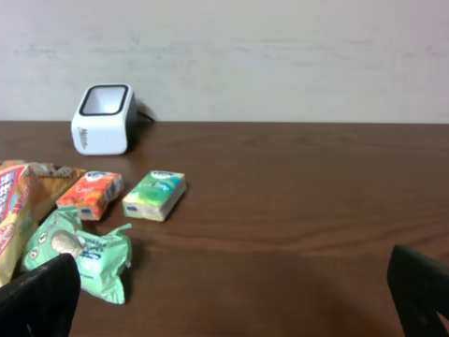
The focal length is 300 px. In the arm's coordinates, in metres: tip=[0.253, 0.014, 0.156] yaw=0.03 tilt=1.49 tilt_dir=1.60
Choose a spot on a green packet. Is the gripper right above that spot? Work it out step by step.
Green packet: at (102, 253)
Going straight down, the gripper lands: below the image
Gap right in the image ≈ -0.113 m
Gap up in the image ≈ 0.128 m
Image right, in the arm's axes = (cos(yaw), sin(yaw)) = (cos(0.03), sin(0.03)) = (1.000, 0.030)
Image up, in the arm's axes = (-sin(yaw), cos(yaw)) = (-0.030, 1.000)
Move = gap right × image right + gap up × image up = -0.113 × (1.000, 0.030) + 0.128 × (-0.030, 1.000) = (-0.117, 0.125) m
Target = tip + move = (0.253, 0.014) + (-0.117, 0.125) = (0.136, 0.139) m
Length of the move = √((-0.117)² + 0.125²) = 0.171 m
Lined up (within 0.02 m)? 0.171 ≥ 0.02, so no
